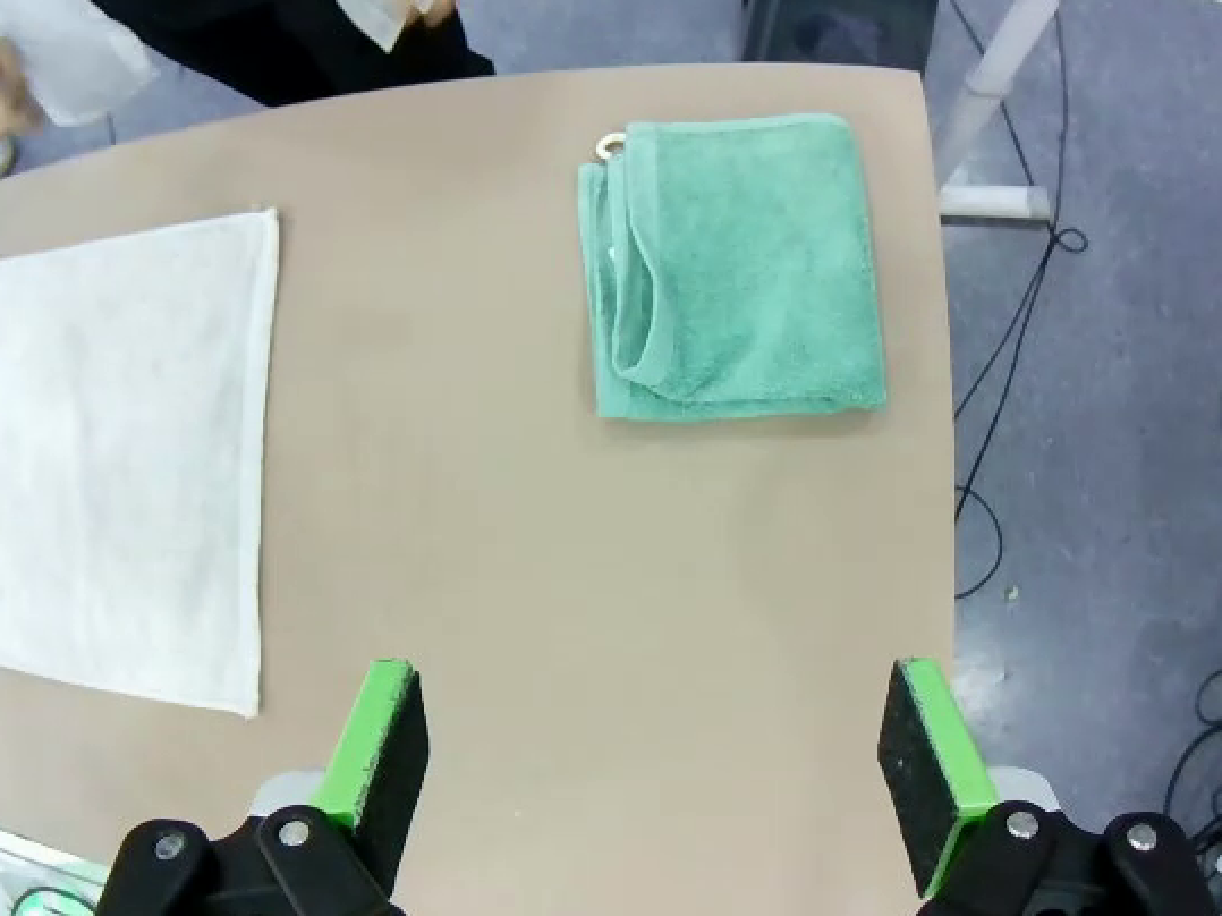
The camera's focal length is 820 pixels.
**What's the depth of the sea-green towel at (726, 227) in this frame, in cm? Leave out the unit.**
47.7

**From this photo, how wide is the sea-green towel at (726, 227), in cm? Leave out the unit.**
17.5

